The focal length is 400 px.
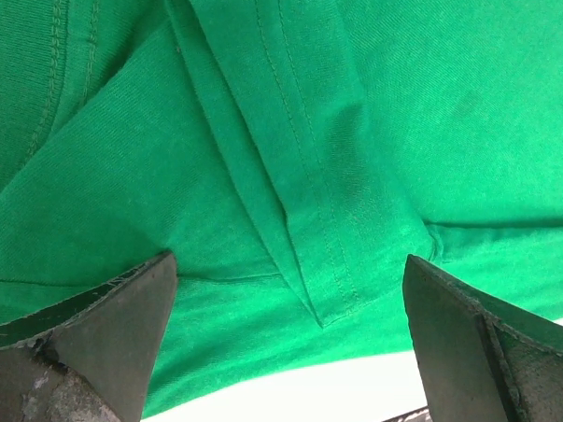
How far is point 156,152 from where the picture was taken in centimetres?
12.6

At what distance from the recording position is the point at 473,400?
8.9 cm

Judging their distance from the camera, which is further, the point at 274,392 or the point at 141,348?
the point at 274,392

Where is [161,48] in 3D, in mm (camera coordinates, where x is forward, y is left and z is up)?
(111, 33, 45)

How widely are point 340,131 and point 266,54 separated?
40mm

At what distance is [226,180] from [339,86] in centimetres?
5.1

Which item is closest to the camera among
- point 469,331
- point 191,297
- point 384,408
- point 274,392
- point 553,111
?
point 469,331

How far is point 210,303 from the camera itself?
0.548ft

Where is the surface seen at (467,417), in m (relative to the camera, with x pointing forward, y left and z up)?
(0.093, -0.044, -0.049)

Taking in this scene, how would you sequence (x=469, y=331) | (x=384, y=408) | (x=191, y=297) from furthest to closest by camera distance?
(x=384, y=408) > (x=191, y=297) > (x=469, y=331)

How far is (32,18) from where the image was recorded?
0.317 ft

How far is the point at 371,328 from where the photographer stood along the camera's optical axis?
0.239 metres

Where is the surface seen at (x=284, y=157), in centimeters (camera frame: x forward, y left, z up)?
(14.4, -0.1, 1.9)

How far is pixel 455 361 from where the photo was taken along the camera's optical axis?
100mm

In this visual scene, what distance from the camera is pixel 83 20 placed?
0.329 feet

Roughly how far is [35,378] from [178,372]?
124 mm

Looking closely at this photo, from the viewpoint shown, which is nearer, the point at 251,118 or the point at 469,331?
the point at 469,331

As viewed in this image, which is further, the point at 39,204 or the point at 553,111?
the point at 553,111

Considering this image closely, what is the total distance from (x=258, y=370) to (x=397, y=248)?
0.098 m

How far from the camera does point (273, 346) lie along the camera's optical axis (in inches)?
8.05

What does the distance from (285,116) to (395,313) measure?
154 millimetres

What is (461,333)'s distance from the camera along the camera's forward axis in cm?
9.6

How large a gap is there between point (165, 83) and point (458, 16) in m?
0.111
